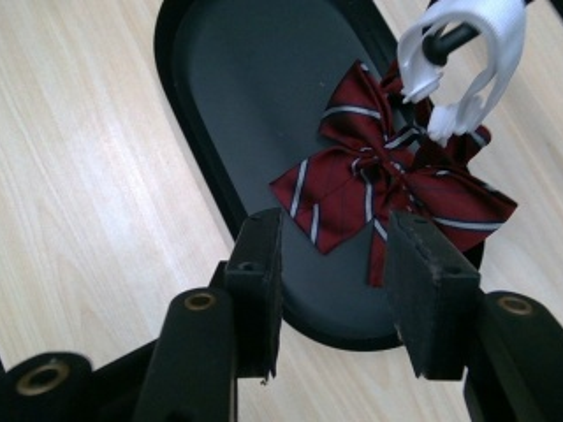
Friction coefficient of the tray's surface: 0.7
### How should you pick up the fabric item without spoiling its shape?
Grip it gently near the central knot.

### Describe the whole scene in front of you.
A dark red bow with pale stripes lies in a black oval tray on a light wood-grain surface. A curved white object is at the upper right, partly over the bow. Your two black gripper fingers reach in from the bottom of the view.

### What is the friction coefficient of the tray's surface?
0.7

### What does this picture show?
It shows your black gripper over a dark tray holding a striped red bow, with a curved white object nearby.

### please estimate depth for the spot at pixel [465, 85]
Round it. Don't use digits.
Twenty-eight centimetres

